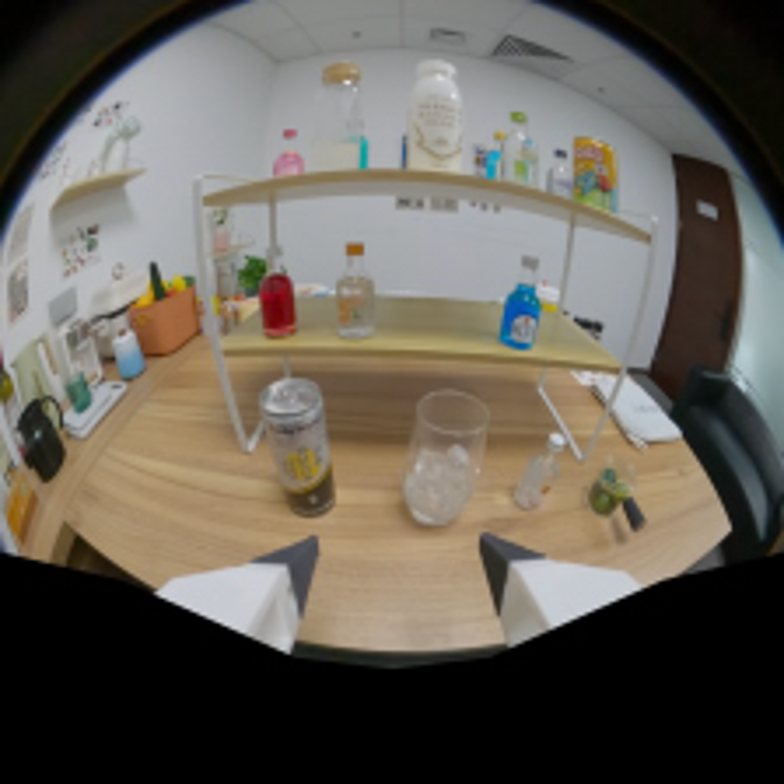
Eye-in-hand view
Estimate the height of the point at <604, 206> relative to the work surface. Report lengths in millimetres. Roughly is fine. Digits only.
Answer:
337
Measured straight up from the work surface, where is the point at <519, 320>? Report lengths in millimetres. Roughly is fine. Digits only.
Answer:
192
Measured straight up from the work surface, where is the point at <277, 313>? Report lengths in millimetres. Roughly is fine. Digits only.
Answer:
187
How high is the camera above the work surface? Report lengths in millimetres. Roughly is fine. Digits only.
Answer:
284
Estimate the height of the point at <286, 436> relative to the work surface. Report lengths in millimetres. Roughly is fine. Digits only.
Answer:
120
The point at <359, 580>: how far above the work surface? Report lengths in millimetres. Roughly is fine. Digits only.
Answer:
0
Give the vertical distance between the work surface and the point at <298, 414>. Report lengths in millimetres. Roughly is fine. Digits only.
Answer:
140
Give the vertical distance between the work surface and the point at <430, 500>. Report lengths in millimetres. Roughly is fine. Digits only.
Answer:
55
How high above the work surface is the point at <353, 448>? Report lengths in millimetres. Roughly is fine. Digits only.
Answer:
0
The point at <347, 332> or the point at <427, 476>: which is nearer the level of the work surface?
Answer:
point at <427, 476>
